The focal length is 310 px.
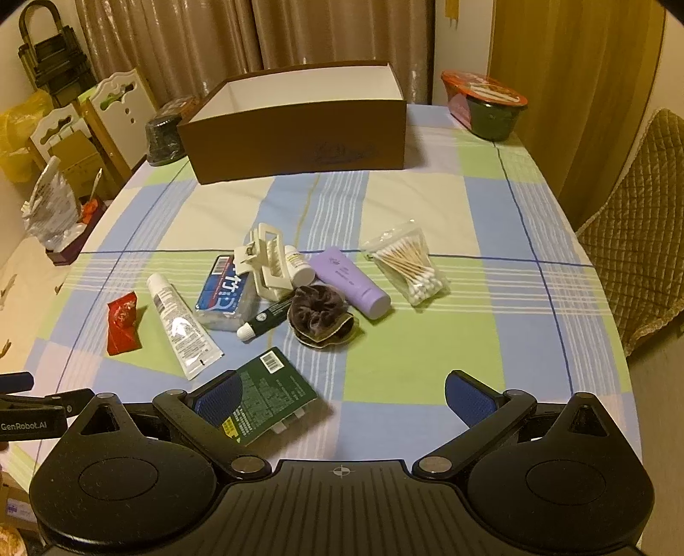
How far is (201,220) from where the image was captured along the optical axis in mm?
416

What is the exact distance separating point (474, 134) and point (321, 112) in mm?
307

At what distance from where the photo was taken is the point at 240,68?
1.195m

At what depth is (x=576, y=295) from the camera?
0.292m

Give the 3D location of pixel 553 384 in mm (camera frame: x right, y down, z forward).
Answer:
(196, 82, 240)

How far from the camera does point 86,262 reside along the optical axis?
396mm

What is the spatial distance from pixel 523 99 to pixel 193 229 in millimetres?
595

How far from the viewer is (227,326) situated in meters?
0.299

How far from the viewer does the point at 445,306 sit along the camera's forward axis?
30.3 cm

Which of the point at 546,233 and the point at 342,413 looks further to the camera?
the point at 546,233

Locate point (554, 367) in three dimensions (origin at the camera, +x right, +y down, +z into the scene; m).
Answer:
(0.203, 0.068, 0.250)

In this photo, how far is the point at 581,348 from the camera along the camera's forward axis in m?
0.255

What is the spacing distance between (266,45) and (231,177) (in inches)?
45.34

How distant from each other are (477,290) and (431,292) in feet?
0.182

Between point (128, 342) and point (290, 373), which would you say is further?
point (128, 342)

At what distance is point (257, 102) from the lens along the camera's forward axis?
1.830 feet

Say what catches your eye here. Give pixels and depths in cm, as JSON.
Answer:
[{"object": "cream clip", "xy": [269, 261], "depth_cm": 31.4}, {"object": "scrunchie", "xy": [318, 316], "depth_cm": 27.2}, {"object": "red packet", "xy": [122, 323], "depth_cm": 29.4}, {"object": "green card", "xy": [271, 395], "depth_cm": 23.4}, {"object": "white tube", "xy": [181, 325], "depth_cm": 29.6}, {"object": "brown box", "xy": [299, 137], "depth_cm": 40.1}]

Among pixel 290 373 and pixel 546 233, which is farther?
pixel 546 233
